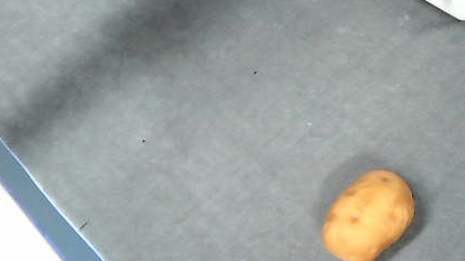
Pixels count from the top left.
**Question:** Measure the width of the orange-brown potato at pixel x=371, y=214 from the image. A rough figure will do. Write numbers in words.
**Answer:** six centimetres

